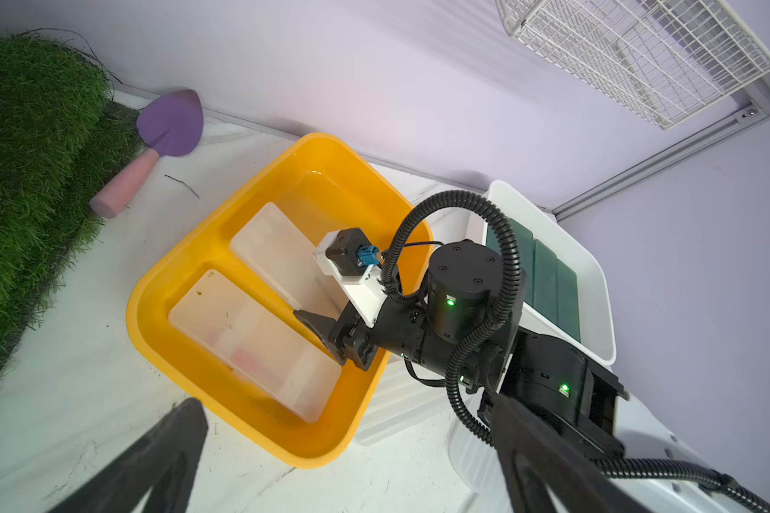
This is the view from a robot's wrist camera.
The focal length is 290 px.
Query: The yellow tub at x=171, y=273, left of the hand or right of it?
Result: Left.
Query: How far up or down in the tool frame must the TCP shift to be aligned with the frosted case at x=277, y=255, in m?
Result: Down 0.084m.
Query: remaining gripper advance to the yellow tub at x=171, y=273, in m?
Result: 0.193m.
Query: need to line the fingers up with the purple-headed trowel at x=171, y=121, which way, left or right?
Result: Left.
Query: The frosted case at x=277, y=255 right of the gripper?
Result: No.
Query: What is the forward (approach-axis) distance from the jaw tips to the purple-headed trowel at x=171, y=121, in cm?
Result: 36.6cm.
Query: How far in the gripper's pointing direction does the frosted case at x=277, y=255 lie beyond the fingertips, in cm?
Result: 26.3cm.
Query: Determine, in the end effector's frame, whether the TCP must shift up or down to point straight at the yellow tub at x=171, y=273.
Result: Down.
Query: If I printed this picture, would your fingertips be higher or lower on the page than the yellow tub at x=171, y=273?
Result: Lower.
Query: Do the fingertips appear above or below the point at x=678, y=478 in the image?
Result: Above.
